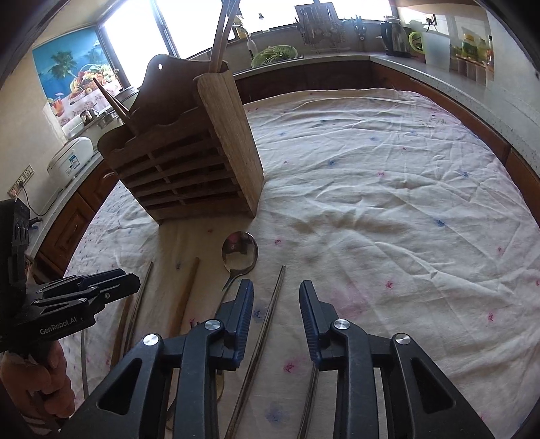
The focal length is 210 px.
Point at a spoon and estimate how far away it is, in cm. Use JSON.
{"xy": [239, 250], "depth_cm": 16.3}
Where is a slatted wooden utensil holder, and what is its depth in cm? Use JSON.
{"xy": [190, 160], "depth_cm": 16.0}
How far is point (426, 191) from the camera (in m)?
0.164
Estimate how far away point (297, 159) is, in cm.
24.7
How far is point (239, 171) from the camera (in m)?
0.173
